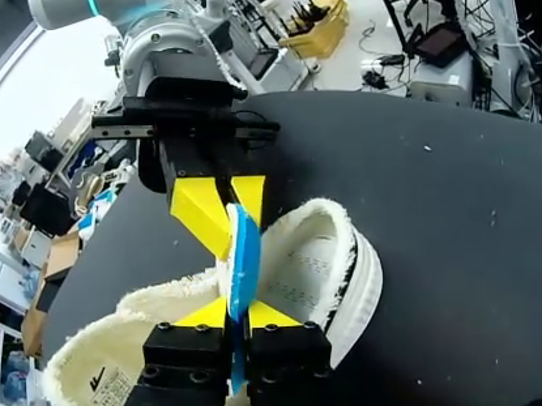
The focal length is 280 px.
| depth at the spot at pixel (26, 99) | 2.77 metres |
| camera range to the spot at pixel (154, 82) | 0.16 metres |
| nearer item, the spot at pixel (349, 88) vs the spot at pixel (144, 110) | the spot at pixel (144, 110) |
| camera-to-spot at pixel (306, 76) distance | 1.82 metres |
